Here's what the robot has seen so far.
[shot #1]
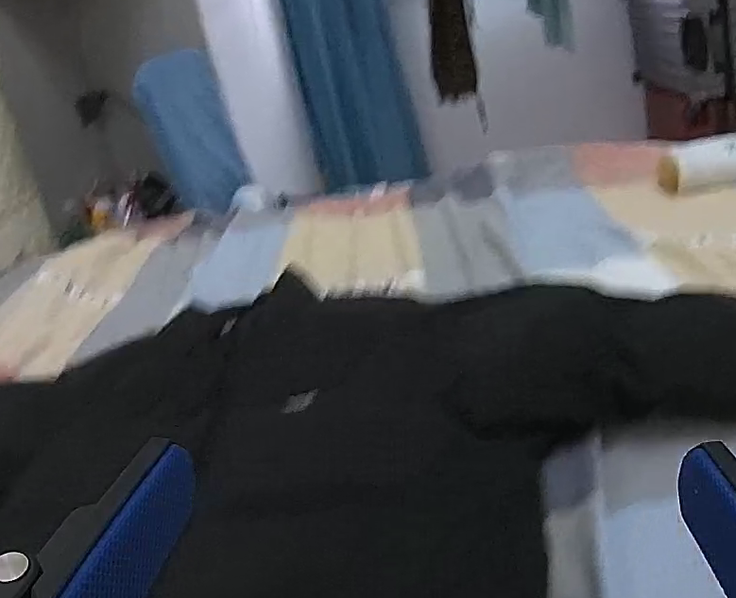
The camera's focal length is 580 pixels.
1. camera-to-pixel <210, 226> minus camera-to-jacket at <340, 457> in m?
From the viewpoint, pixel <210, 226> is farther than the jacket at <340, 457> by approximately 0.685 meters.
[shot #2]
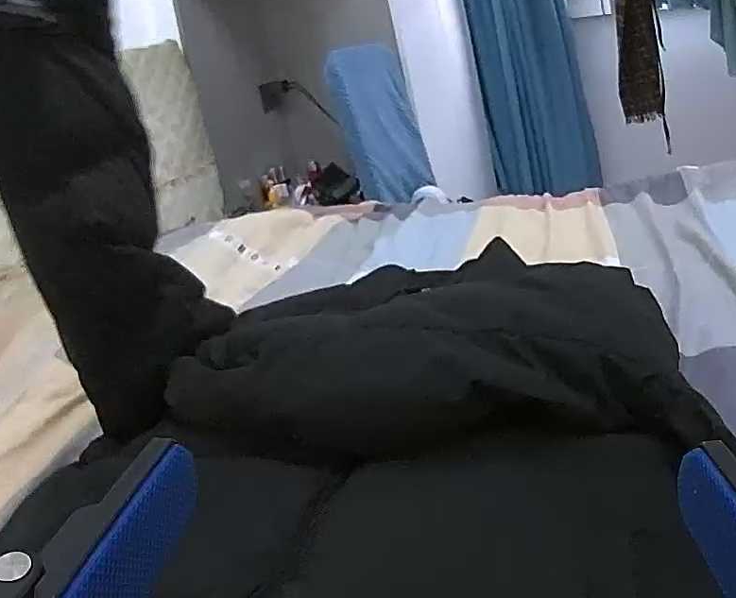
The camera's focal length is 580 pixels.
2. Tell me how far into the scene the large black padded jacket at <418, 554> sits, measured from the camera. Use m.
The estimated depth of the large black padded jacket at <418, 554> from the camera is 0.295 meters.
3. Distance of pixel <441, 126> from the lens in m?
From the viewpoint of this photo, pixel <441, 126> is 1.762 meters away.
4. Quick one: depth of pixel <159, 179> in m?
The distance from the camera to pixel <159, 179> is 1.253 meters.
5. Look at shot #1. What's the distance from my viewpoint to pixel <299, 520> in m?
The range from the camera to pixel <299, 520> is 0.411 meters.
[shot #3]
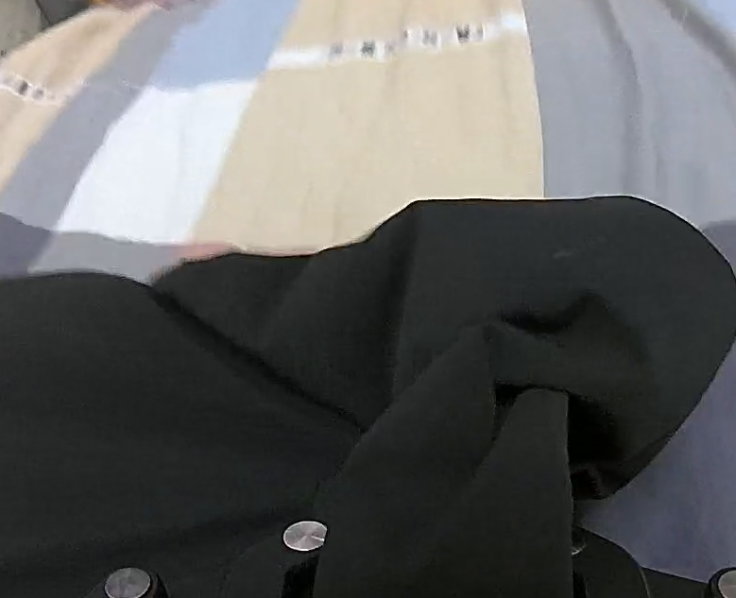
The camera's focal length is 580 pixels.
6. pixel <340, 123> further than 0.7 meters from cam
Nope
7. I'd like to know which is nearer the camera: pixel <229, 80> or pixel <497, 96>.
Of pixel <229, 80> and pixel <497, 96>, the shallower in depth is pixel <497, 96>.
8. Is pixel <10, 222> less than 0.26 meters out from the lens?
Nope
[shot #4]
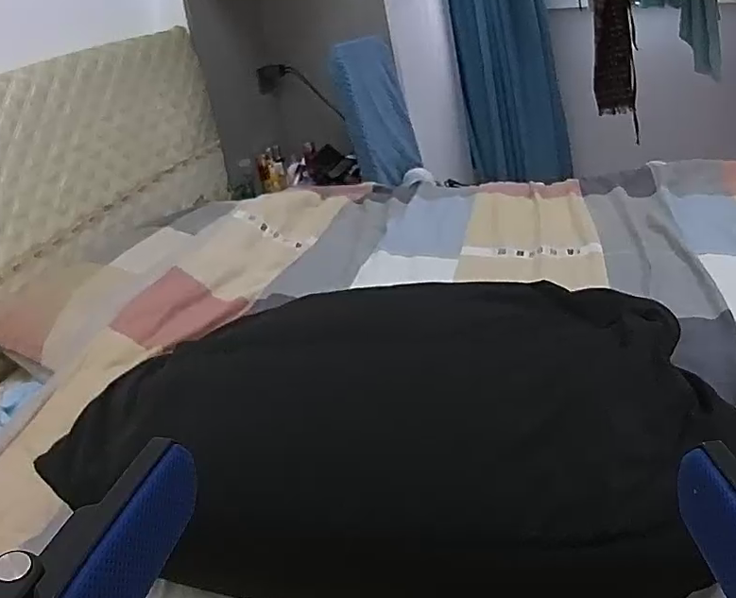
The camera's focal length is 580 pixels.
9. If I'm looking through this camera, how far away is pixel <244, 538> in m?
The camera is separated from pixel <244, 538> by 0.360 meters.
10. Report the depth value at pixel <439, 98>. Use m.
From the lens, pixel <439, 98> is about 2.008 meters away.
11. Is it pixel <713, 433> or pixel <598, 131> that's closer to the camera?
Of pixel <713, 433> and pixel <598, 131>, the lower depth value goes to pixel <713, 433>.
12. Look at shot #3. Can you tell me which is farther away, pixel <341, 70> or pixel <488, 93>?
Between pixel <341, 70> and pixel <488, 93>, the more distant from the lens is pixel <341, 70>.
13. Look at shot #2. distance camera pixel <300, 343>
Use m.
The depth at pixel <300, 343> is 0.438 meters.
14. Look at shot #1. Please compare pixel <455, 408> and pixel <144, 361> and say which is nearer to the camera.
Between pixel <455, 408> and pixel <144, 361>, the lens is nearest to pixel <455, 408>.
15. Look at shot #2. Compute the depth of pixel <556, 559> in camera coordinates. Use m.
Pixel <556, 559> lies at roughly 0.273 meters from the camera.
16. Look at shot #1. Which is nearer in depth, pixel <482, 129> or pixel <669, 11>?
Of pixel <669, 11> and pixel <482, 129>, the one nearer the lens is pixel <669, 11>.
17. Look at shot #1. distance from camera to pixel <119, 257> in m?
The camera sees pixel <119, 257> at a depth of 1.056 meters.
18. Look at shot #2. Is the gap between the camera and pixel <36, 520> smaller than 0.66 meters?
Yep
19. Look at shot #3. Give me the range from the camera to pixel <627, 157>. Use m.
The depth at pixel <627, 157> is 0.268 meters.
